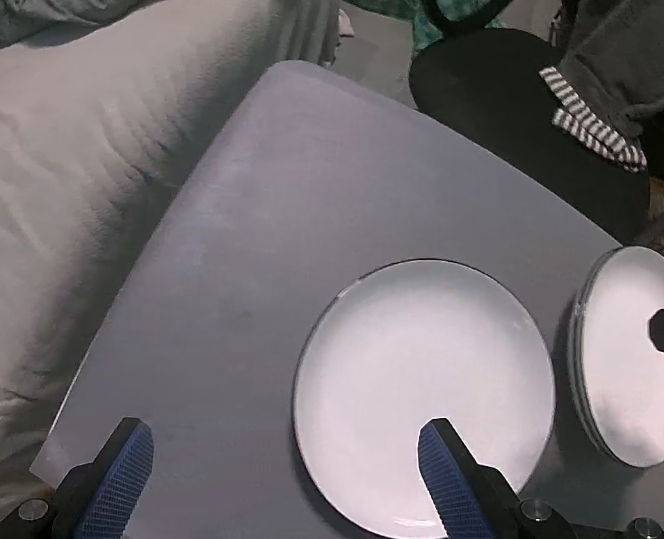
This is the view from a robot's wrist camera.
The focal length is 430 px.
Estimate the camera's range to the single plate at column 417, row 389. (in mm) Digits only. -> 262
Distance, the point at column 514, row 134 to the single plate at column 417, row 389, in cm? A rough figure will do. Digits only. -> 52
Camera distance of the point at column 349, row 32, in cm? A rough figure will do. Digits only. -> 118
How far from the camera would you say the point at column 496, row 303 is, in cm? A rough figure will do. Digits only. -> 27
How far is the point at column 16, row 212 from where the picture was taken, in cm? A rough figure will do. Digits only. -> 49
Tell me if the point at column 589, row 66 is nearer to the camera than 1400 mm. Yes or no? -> yes
